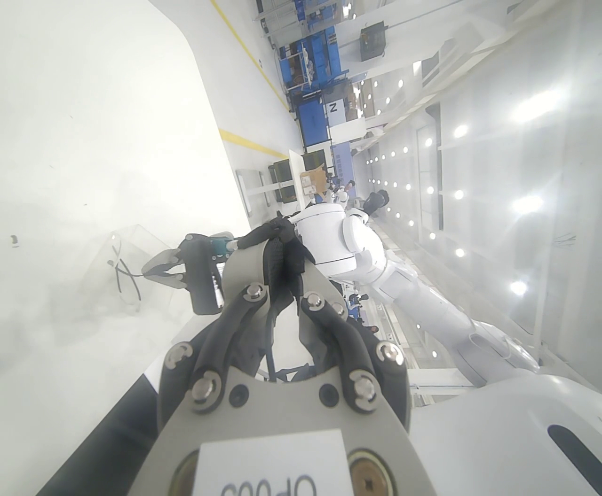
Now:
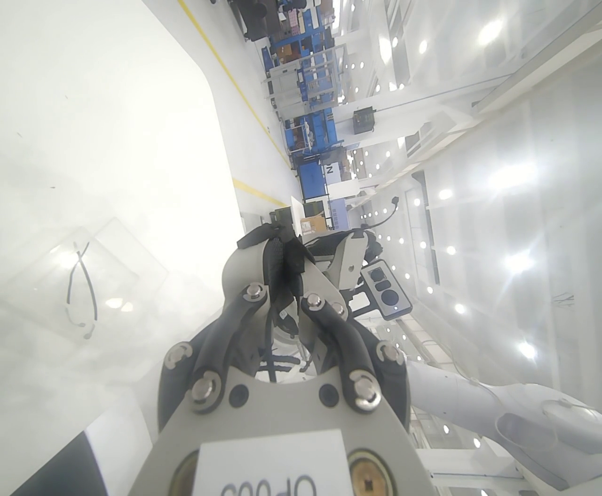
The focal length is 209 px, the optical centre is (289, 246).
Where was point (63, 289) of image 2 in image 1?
[114, 282]
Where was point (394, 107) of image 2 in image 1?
[410, 20]
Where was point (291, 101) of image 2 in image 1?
[285, 21]
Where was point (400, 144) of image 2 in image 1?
[416, 70]
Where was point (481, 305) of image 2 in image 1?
[482, 248]
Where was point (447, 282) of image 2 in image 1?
[451, 227]
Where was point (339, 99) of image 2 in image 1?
[345, 11]
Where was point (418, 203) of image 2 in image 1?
[430, 143]
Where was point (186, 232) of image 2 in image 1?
[193, 216]
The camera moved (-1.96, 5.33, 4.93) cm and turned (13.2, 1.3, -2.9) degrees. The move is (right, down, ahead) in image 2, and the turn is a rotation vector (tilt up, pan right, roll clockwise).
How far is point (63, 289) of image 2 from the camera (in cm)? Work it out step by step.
Match in image 1: (114, 282)
Lens distortion: small
Without the rotation = (114, 282) rotated by (-13.2, -1.3, 2.9) degrees = (91, 326)
Disparity in y = 326 − 289 = 37 px
Pixels from centre = 326 − 246 = 80 px
Depth = (focal length × move down − pixels from centre × move ahead) ÷ disparity = (209 × 5.33 − 80 × 4.93) ÷ 37 = (1113.97 − 394.4) ÷ 37 = 719.57 ÷ 37 = 19.4 cm
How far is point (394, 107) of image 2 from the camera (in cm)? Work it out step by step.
Match in image 1: (410, 20)
Lens distortion: small
Without the rotation = (410, 20) rotated by (-13.2, -1.3, 2.9) degrees = (391, 111)
Disparity in y = 111 − 107 = 4 px, too small to triangulate
Depth by eye ≈ 488.8 cm
